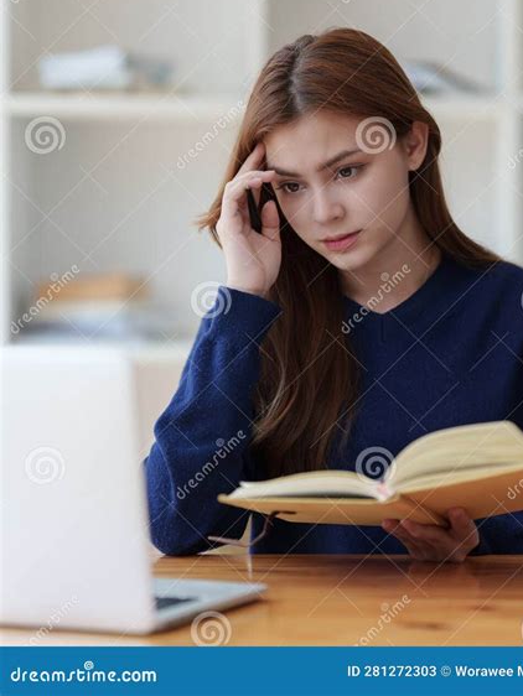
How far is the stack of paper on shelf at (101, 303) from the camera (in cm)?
258.8
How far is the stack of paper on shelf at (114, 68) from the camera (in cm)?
259.7
